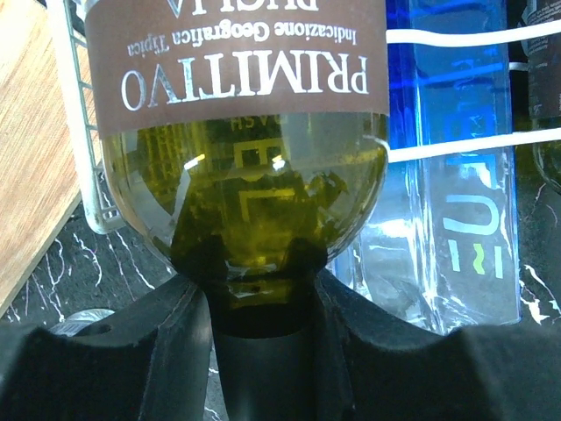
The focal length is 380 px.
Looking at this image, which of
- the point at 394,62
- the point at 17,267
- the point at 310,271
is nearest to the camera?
the point at 310,271

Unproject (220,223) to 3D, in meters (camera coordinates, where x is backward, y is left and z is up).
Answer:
(-0.087, 0.014, -0.003)

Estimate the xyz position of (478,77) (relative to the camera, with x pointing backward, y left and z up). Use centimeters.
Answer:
(-17.7, -9.0, 6.1)

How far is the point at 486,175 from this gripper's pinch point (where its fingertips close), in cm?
11.6

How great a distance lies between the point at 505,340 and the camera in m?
0.034

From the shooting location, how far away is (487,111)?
17.9 cm

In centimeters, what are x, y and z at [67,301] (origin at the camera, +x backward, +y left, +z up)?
(-26.1, 15.2, -6.5)

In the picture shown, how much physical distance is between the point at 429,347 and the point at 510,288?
0.189 metres

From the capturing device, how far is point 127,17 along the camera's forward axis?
3.18 inches

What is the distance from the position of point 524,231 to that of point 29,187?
1.068 feet

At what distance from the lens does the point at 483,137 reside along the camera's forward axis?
0.178 m

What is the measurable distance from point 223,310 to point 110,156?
46 mm

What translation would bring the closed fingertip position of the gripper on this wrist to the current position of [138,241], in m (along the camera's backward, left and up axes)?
(-0.108, 0.089, -0.002)

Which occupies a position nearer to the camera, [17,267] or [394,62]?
[394,62]

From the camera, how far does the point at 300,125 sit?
3.29 inches

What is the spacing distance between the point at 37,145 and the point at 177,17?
0.208 metres

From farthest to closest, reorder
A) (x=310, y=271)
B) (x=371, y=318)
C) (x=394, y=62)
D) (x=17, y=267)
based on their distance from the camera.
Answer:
(x=17, y=267), (x=394, y=62), (x=310, y=271), (x=371, y=318)

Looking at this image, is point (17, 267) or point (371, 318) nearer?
point (371, 318)

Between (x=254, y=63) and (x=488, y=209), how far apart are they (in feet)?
0.493

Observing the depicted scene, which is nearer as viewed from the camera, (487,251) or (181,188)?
(181,188)

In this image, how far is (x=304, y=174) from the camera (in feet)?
0.285

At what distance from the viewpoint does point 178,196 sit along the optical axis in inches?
3.40

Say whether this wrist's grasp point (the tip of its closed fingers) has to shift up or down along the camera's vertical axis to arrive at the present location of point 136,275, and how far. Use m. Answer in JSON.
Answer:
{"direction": "down", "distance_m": 0.026}

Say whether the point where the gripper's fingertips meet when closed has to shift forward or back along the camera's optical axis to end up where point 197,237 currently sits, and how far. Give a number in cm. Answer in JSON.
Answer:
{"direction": "back", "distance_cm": 5.9}

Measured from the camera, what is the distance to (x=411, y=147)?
0.176 metres

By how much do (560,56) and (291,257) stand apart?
0.600 ft

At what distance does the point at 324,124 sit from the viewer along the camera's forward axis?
86 millimetres
